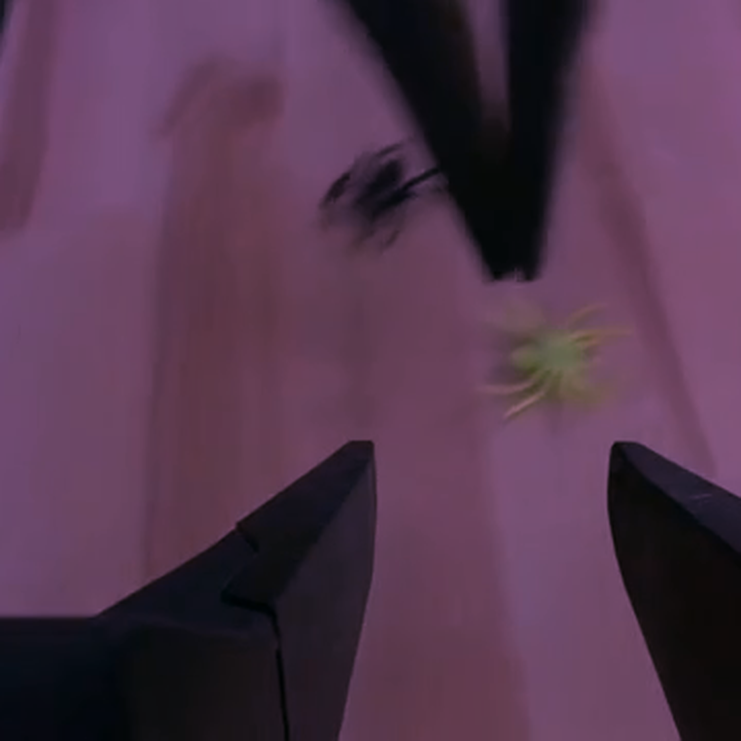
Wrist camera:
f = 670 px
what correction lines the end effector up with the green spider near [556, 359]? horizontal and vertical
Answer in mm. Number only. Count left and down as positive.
-15, -4
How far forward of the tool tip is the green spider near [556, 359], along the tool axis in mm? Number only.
48
